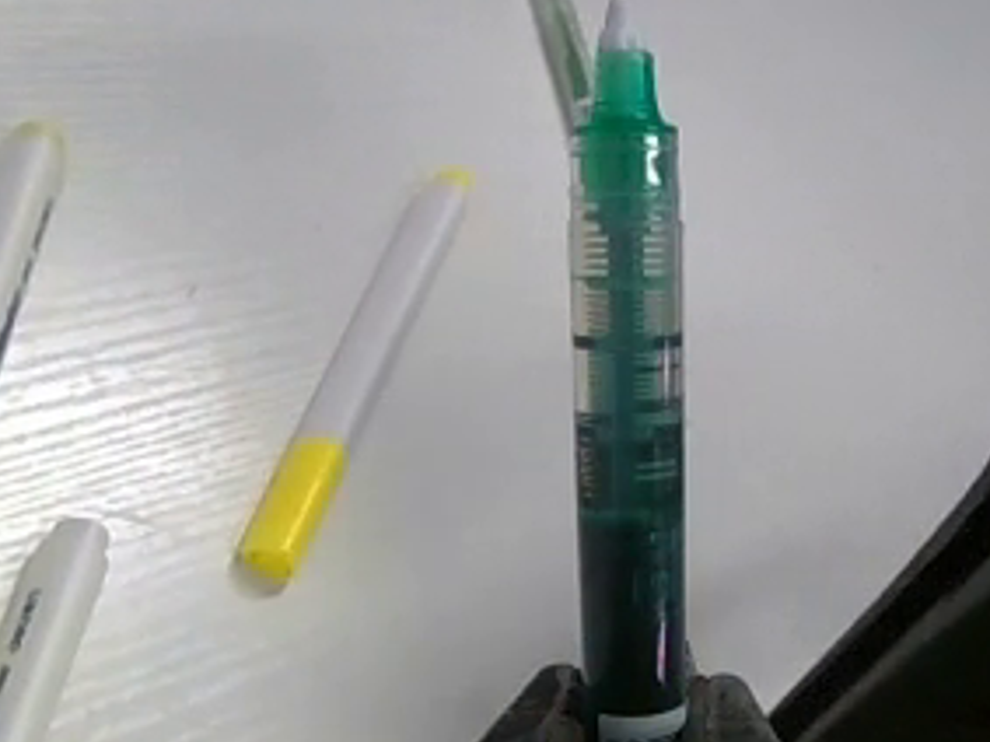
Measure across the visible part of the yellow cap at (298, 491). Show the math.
True span ~ 3.2 cm
Endpoints: (259, 571), (323, 442)
Span in pixels = sqrt((323 - 259)**2 + (571 - 442)**2) = 144 px
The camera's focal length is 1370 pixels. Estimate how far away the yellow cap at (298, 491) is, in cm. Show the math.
Depth = focal length * true span / span in pixels = 1370 * 3.2 / 144 = 30.4 cm
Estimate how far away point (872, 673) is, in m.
0.23
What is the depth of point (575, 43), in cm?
40.0
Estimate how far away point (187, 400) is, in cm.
28.6
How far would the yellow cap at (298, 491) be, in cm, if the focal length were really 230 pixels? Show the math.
Depth = focal length * true span / span in pixels = 230 * 3.2 / 144 = 5.1 cm
